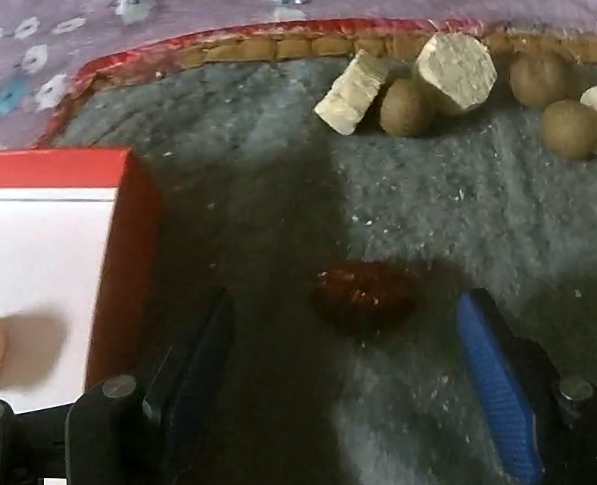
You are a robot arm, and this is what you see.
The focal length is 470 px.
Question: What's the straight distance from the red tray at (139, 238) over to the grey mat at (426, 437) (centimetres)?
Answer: Close to 10.2 centimetres.

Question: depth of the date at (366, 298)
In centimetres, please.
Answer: That's 13.1 centimetres.

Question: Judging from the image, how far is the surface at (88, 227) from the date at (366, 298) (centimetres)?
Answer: My estimate is 9.9 centimetres.

